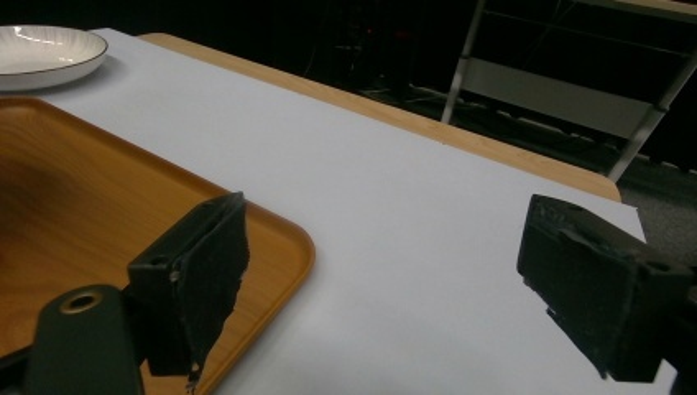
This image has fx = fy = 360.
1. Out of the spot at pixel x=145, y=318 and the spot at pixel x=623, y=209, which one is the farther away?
spot at pixel x=623, y=209
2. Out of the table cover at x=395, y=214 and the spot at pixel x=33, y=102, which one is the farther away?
spot at pixel x=33, y=102
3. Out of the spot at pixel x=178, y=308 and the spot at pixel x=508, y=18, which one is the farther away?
spot at pixel x=508, y=18
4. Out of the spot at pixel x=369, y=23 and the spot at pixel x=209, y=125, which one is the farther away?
spot at pixel x=369, y=23
